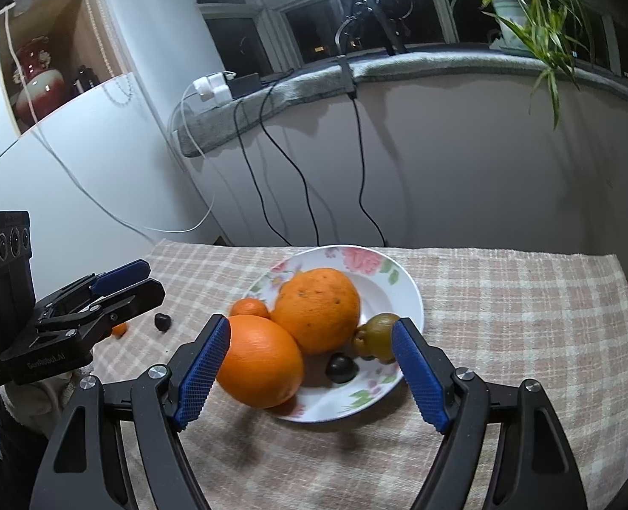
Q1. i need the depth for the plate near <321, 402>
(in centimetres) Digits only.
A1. 17.2

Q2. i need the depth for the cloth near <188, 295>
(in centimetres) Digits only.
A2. 34.9

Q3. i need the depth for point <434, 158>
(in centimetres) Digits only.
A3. 36.2

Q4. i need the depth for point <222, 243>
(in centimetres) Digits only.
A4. 72.1

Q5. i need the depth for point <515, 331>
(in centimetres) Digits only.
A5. 17.4

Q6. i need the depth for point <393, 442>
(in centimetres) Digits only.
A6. 15.0

